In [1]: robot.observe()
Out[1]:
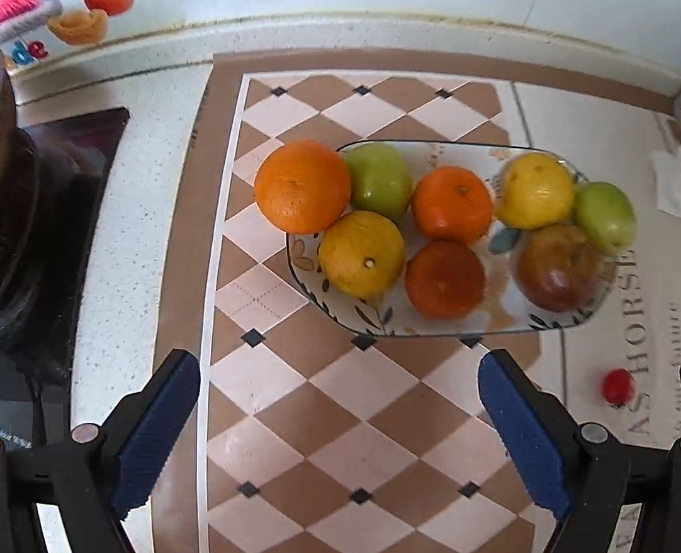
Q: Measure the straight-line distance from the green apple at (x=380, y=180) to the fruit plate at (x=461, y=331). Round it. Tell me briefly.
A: I get 12 cm.
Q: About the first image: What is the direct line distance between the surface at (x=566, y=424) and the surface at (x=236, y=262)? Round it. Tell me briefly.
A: Best guess: 27 cm.
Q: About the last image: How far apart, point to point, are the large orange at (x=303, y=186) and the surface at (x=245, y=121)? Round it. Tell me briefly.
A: Estimated: 16 cm.
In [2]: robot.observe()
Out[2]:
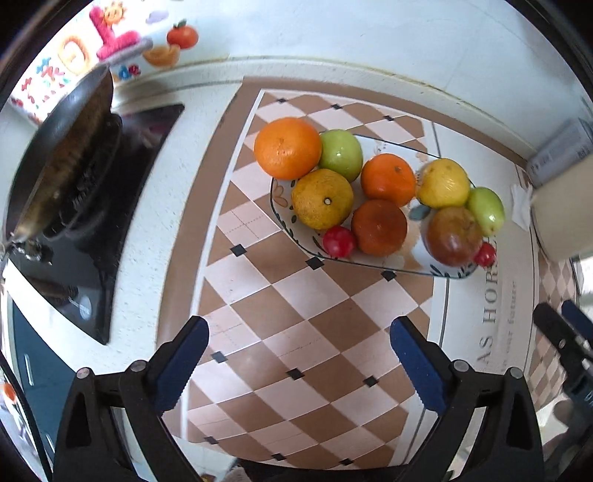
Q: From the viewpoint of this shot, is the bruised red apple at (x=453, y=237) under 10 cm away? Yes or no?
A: no
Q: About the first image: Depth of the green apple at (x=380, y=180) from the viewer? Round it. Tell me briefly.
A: 26 cm from the camera.
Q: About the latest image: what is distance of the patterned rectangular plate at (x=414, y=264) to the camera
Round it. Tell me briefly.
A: That's 22 cm.
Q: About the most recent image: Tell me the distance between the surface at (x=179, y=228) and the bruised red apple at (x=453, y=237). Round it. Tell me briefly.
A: Best guess: 30 cm.
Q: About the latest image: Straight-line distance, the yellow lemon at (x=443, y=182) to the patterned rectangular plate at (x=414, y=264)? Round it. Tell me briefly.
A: Somewhere around 10 cm.
